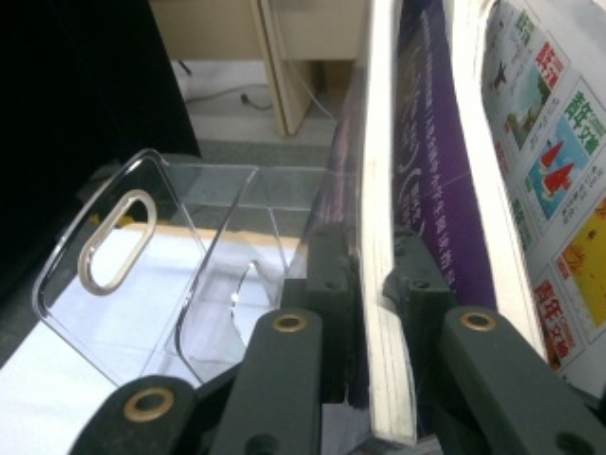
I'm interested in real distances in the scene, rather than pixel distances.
What distance separates the point at column 504, row 165 from the point at column 493, row 349? A rough figure will do.
0.1m
What distance separates the point at column 302, row 72 from the point at column 44, row 165?
[1] 1.9m
[2] 1.0m
[2]
What distance separates the point at column 355, row 19 from the point at column 495, row 133?
[1] 1.4m
[2] 0.7m
[1]
the depth at the point at column 355, row 19?
[1] 1.3m
[2] 2.9m
[3] 0.6m
[1]
